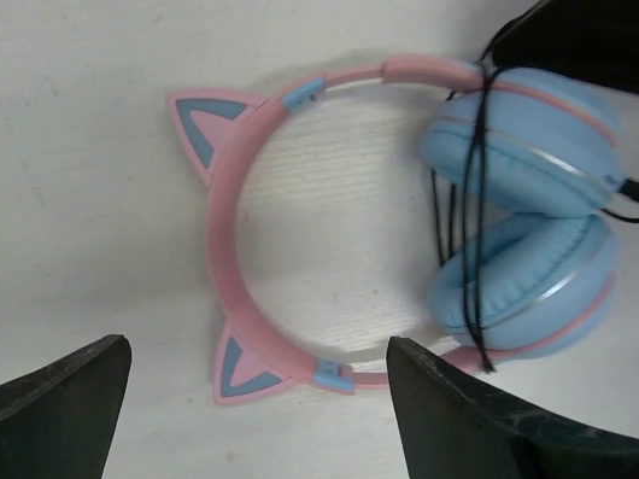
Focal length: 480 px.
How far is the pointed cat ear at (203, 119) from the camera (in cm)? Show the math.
Actual span ≈ 3.8 cm
Opposite edges: (167, 96), (230, 137)
Span in the image = √((230 − 167)² + (137 − 96)²) = 75 px
Distance from the camera = focal length × actual span / span in the image = 480 × 3.8 / 75 = 24.3 cm
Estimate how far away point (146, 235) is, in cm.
27.8
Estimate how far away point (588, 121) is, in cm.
19.6
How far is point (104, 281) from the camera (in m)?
0.282
